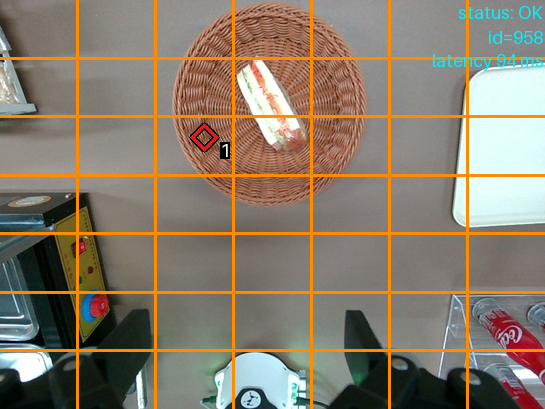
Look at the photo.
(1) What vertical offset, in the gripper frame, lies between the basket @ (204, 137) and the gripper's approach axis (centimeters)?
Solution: 10.5 centimetres up.
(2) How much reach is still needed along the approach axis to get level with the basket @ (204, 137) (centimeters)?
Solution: Approx. 41.0 centimetres.
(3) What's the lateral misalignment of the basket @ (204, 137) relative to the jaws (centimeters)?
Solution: 10.2 centimetres to the left.
